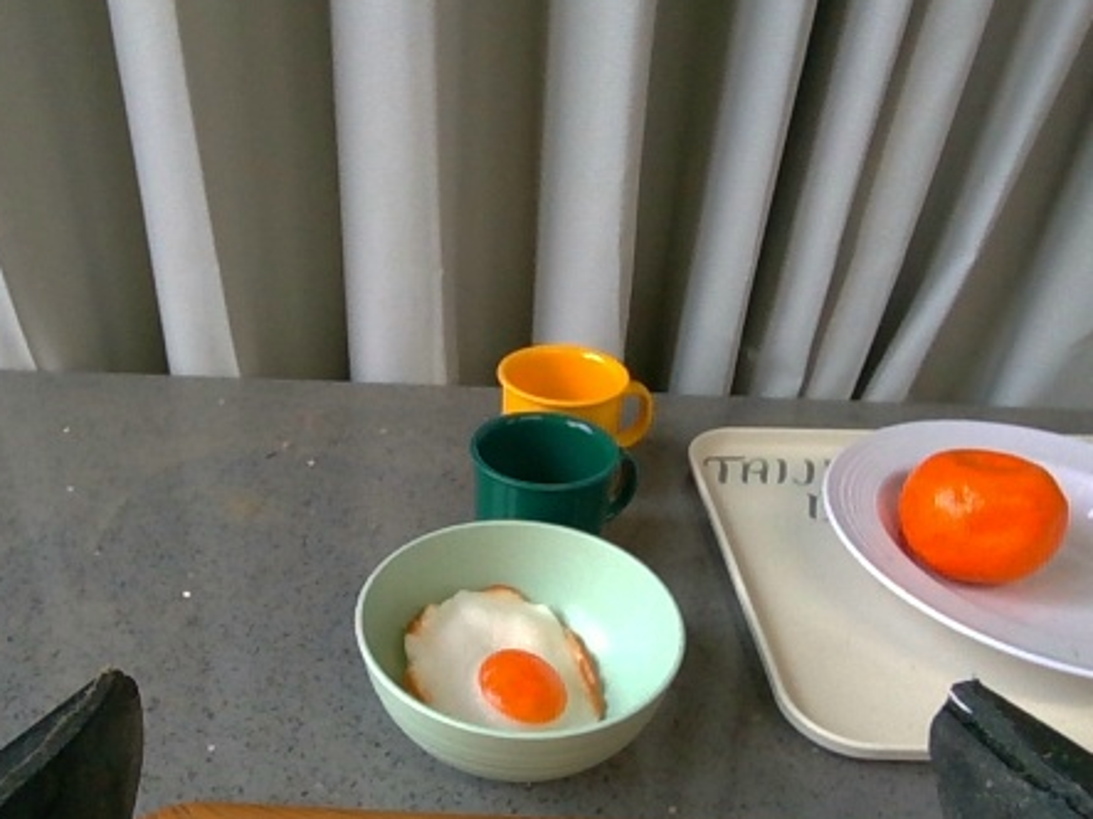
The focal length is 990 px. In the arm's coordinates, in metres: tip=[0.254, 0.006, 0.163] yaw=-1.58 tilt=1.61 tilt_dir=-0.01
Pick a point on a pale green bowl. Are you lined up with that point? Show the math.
Pale green bowl: at (620, 608)
Where the gripper would land, going straight down: below the picture
Offset right in the picture ≈ 0.075 m
Offset up in the picture ≈ 0.279 m
Picture right, in the arm's axes = (cos(yaw), sin(yaw)) = (cos(-1.58), sin(-1.58)) = (-0.009, -1.000)
Picture up, in the arm's axes = (-sin(yaw), cos(yaw)) = (1.000, -0.009)
Move = offset right · picture right + offset up · picture up = 0.075 · (-0.009, -1.000) + 0.279 · (1.000, -0.009) = (0.278, -0.078) m
Target = tip + move = (0.254, 0.006) + (0.278, -0.078) = (0.532, -0.072) m
Distance to move = √(0.278² + (-0.078)²) = 0.289 m
Lined up (within 0.02 m)? 0.289 ≥ 0.02, so no
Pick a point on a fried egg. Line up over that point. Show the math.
Fried egg: at (494, 659)
Where the gripper would land, going straight down: below the picture
Offset right in the picture ≈ 0.020 m
Offset up in the picture ≈ 0.256 m
Picture right, in the arm's axes = (cos(yaw), sin(yaw)) = (cos(-1.58), sin(-1.58)) = (-0.009, -1.000)
Picture up, in the arm's axes = (-sin(yaw), cos(yaw)) = (1.000, -0.009)
Move = offset right · picture right + offset up · picture up = 0.020 · (-0.009, -1.000) + 0.256 · (1.000, -0.009) = (0.256, -0.022) m
Target = tip + move = (0.254, 0.006) + (0.256, -0.022) = (0.510, -0.016) m
Distance to move = √(0.256² + (-0.022)²) = 0.257 m
Already lined up (within 0.02 m)? 0.257 ≥ 0.02, so no
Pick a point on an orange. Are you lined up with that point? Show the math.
Orange: at (980, 511)
Where the gripper would land, going straight down: below the picture
Offset right in the picture ≈ 0.257 m
Offset up in the picture ≈ 0.334 m
Picture right, in the arm's axes = (cos(yaw), sin(yaw)) = (cos(-1.58), sin(-1.58)) = (-0.009, -1.000)
Picture up, in the arm's axes = (-sin(yaw), cos(yaw)) = (1.000, -0.009)
Move = offset right · picture right + offset up · picture up = 0.257 · (-0.009, -1.000) + 0.334 · (1.000, -0.009) = (0.332, -0.260) m
Target = tip + move = (0.254, 0.006) + (0.332, -0.260) = (0.586, -0.254) m
Distance to move = √(0.332² + (-0.260)²) = 0.422 m
Lined up (within 0.02 m)? 0.422 ≥ 0.02, so no
